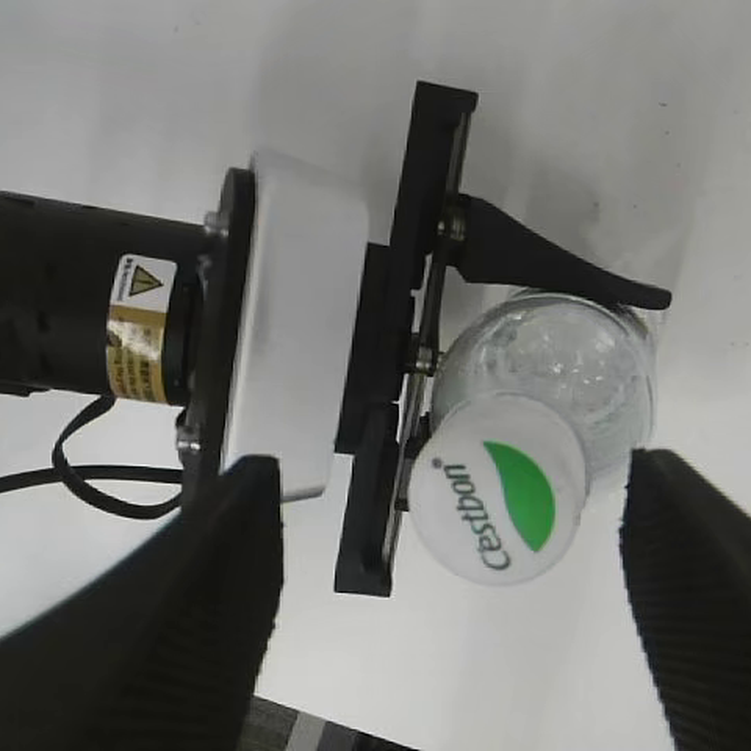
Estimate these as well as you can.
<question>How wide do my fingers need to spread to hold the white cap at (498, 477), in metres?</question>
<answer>0.028 m</answer>
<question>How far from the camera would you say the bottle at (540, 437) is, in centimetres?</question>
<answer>12.7 cm</answer>
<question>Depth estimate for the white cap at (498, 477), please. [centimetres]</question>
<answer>12.6 cm</answer>
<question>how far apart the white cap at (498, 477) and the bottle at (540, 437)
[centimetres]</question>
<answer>1.0 cm</answer>
